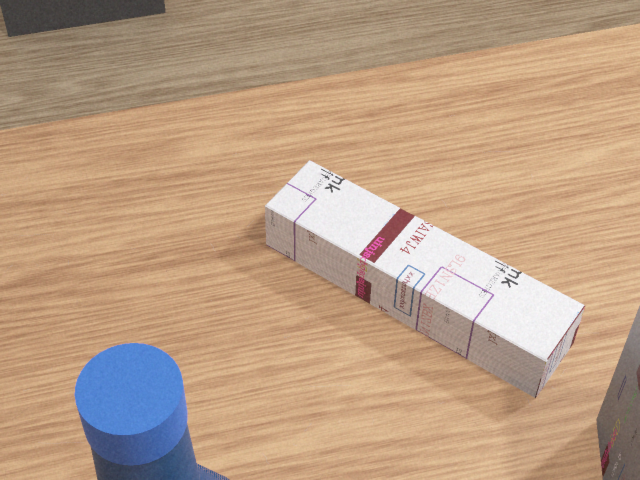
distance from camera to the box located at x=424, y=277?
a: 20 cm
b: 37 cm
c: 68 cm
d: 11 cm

c

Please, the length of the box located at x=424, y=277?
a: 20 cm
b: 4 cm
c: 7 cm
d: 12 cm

a

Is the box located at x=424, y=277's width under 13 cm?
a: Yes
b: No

a

